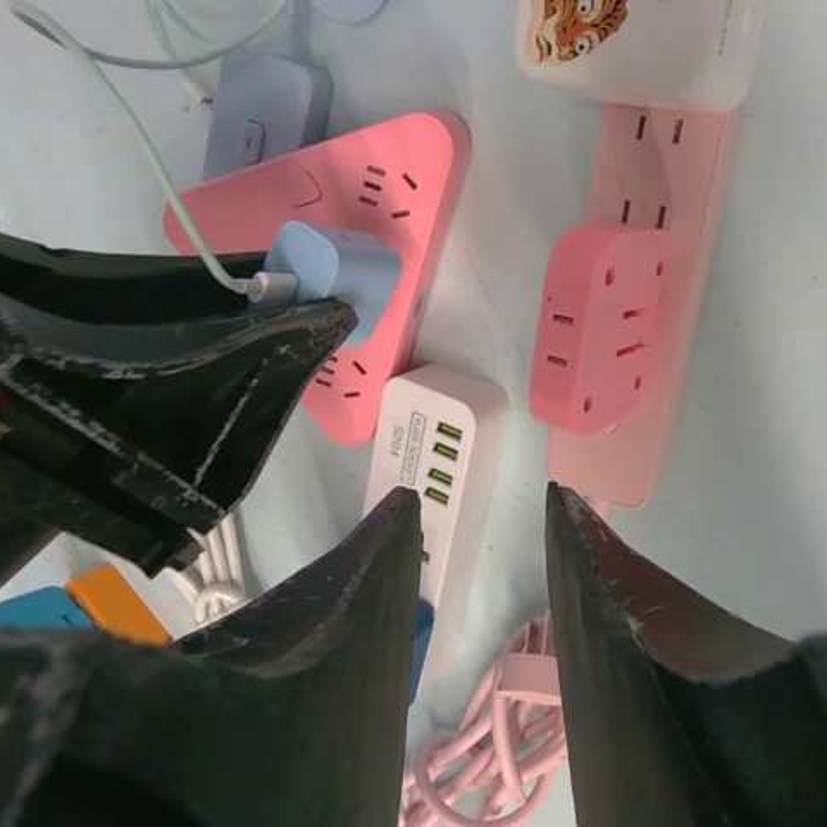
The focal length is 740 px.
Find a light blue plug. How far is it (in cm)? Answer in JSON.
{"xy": [343, 267], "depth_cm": 24.3}
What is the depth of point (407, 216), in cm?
30.2
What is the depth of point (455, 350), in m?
0.341
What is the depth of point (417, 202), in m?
0.298
